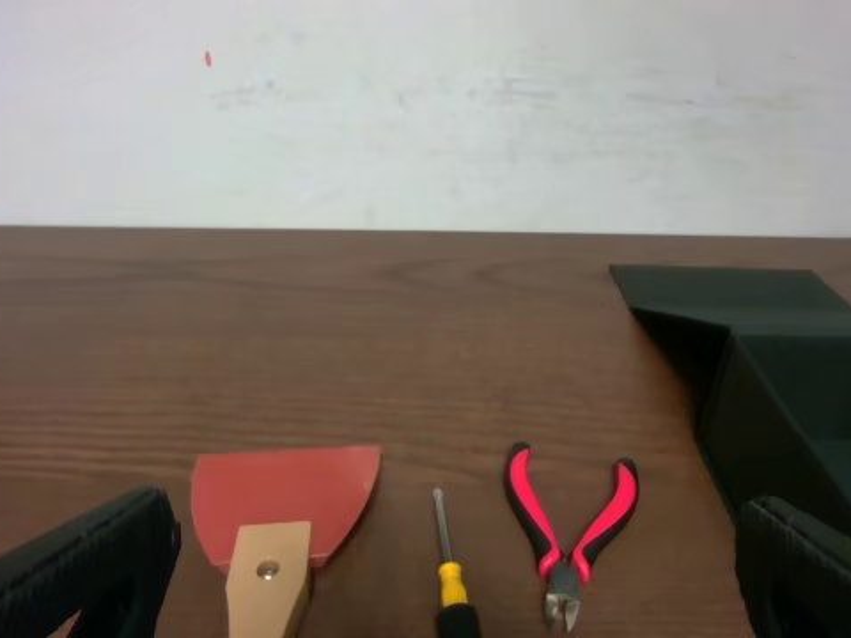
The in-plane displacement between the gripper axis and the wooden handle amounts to 8.5 cm left and 14.3 cm down.
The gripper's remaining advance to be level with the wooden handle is 10.9 cm.
